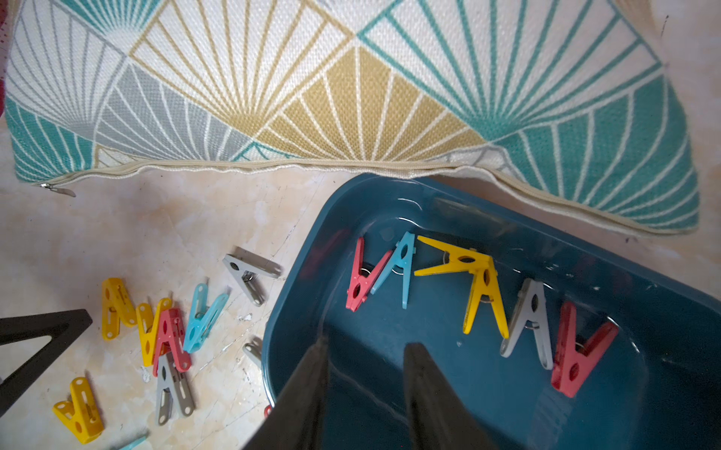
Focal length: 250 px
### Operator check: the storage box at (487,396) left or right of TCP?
right

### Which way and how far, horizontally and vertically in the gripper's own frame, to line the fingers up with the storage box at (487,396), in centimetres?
9.0 right; 10.2 down

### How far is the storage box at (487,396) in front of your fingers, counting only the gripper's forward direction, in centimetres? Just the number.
5.0

